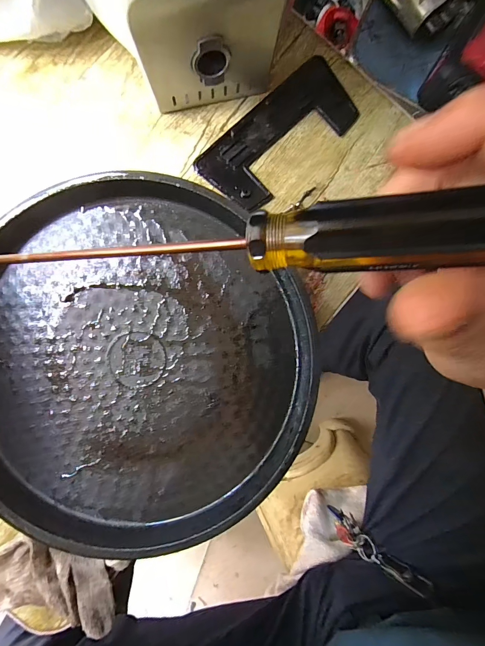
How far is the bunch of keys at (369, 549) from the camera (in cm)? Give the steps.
Edge pixels: (326, 505), (432, 595)
Real size ≈ 19.2 cm
Apparent size = sqrt((432 - 326)^2 + (595 - 505)^2) = 139 px
Focal length ≈ 330 px
Depth = focal length * real size / apparent size = 330 * 19.2 / 139 = 45.6 cm
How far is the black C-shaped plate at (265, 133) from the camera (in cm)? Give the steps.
Edge pixels: (220, 192), (341, 83)
Real size ≈ 17.2 cm
Apparent size = sqrt((341 - 220)^2 + (192 - 83)^2) = 163 px
Depth = focal length * real size / apparent size = 330 * 17.2 / 163 = 34.8 cm
